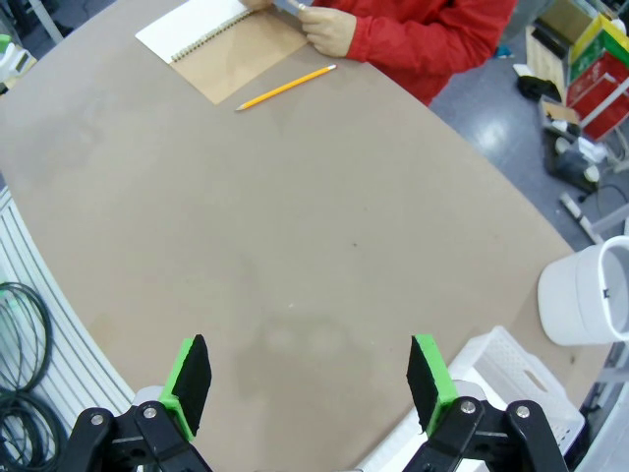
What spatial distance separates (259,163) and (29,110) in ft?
1.640

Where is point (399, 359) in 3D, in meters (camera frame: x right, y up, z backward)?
(0.106, -0.144, -0.424)

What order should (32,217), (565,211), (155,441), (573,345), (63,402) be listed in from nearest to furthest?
1. (155,441)
2. (573,345)
3. (32,217)
4. (63,402)
5. (565,211)

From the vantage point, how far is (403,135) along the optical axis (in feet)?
1.672

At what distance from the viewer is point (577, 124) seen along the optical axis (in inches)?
62.11

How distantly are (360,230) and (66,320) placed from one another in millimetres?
551

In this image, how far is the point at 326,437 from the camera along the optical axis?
0.394m

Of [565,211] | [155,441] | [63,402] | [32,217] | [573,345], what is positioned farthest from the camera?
[565,211]

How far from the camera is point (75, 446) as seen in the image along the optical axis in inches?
2.70

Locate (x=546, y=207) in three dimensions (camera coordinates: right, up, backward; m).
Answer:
(1.153, 0.183, -1.505)

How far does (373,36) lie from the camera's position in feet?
1.646

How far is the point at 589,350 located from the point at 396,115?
495mm

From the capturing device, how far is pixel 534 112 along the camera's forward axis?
166.7 cm

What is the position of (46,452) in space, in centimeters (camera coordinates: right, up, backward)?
(-52.3, -40.5, -46.0)

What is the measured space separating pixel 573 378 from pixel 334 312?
39.8 cm

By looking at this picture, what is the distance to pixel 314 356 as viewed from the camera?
42.0 centimetres

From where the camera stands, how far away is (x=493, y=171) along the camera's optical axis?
50.4 cm

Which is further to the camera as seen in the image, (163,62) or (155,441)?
(163,62)

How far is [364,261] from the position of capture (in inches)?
17.91

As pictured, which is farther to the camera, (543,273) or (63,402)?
(63,402)

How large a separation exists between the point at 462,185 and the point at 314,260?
249 mm

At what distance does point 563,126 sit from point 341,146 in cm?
178.7

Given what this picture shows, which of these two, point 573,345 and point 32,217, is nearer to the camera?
point 573,345
